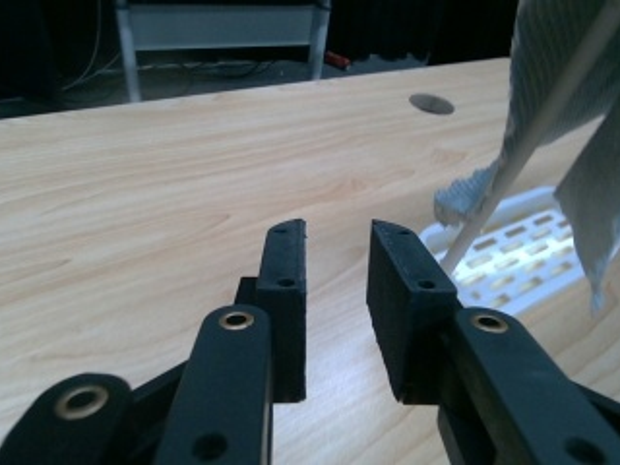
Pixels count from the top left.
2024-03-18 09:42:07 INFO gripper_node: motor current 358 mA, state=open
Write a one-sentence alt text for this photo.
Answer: A black two-fingered gripper reaches over a table, with a slotted white item and draped grey material on the right.
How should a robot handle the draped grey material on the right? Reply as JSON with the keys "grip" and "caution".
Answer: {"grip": "pinch a loose edge gently between the fingers", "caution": "lift slowly so it does not snag on the thin rod beside it"}
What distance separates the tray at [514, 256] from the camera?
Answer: 270 millimetres.
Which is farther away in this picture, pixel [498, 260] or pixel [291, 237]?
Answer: Pixel [498, 260].
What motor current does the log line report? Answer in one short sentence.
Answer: The log line reports a motor current of 358 mA.
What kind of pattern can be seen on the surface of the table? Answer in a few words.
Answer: Light wood grain
